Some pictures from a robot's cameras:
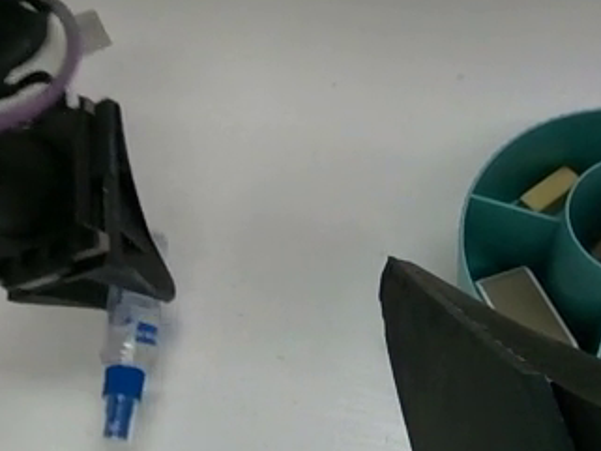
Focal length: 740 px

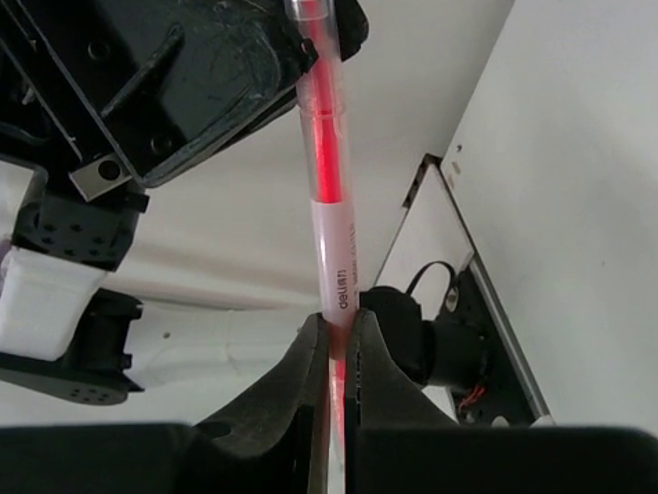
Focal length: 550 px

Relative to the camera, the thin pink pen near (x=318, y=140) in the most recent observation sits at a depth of 11.8 centimeters.
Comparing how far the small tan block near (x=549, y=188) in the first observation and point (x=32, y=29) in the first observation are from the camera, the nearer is point (x=32, y=29) in the first observation.
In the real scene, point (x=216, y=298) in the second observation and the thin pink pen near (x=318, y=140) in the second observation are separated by 80.2 centimeters, point to point.
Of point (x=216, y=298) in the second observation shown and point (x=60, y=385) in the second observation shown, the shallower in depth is point (x=60, y=385) in the second observation shown.
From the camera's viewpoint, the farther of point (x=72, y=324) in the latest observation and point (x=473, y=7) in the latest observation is point (x=473, y=7) in the latest observation.
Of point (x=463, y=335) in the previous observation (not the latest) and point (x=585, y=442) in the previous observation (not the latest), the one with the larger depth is point (x=463, y=335) in the previous observation (not the latest).
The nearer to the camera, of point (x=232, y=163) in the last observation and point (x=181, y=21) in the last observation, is point (x=181, y=21) in the last observation.
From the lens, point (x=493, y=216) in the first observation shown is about 37.5 centimeters away.
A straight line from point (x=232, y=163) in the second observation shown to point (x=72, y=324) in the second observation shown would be 37.4 centimeters long.
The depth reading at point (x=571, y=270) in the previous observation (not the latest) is 34.6 centimeters.
